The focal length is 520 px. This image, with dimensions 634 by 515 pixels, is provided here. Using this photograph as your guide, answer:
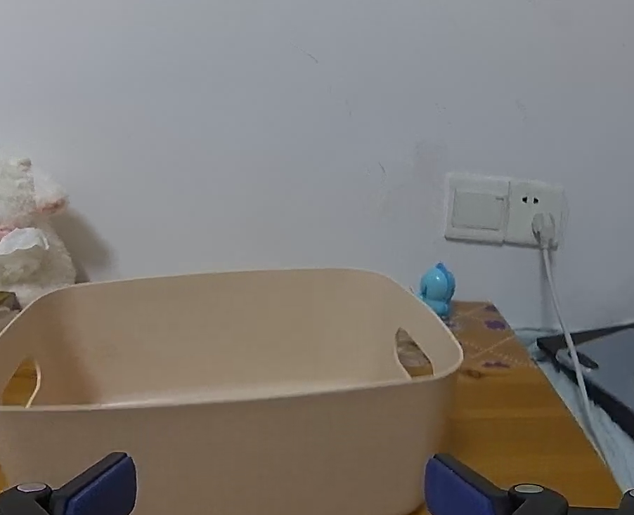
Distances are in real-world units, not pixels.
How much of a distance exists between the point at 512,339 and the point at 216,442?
43.7 centimetres

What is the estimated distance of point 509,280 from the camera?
0.69m

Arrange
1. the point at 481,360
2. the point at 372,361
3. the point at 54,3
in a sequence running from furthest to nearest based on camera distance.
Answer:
the point at 54,3, the point at 481,360, the point at 372,361

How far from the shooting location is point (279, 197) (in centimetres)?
65.6

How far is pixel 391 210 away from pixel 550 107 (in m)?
0.25

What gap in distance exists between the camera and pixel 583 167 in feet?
2.11

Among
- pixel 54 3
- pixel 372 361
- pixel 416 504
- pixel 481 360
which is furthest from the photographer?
pixel 54 3

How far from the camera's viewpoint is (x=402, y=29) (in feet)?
1.96

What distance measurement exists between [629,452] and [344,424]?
0.40 metres

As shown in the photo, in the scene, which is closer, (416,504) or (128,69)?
(416,504)

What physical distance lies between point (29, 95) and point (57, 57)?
0.212 ft

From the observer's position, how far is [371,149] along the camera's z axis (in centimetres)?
64.0

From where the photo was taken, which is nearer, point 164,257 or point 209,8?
point 209,8

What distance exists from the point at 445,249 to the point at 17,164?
0.55m

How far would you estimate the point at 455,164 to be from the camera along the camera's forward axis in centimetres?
64.4

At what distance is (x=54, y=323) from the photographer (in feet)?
1.22

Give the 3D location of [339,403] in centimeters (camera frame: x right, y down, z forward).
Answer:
(1.1, 6.9, 24.3)

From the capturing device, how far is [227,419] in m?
0.23

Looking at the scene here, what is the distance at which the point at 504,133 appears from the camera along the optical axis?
2.075ft

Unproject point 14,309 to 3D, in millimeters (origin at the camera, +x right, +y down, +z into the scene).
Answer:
(-348, 50, 534)

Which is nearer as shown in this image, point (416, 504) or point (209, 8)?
point (416, 504)

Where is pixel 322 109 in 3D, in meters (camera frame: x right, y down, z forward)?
(0.009, -0.182, 0.625)

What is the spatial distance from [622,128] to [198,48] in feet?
1.84
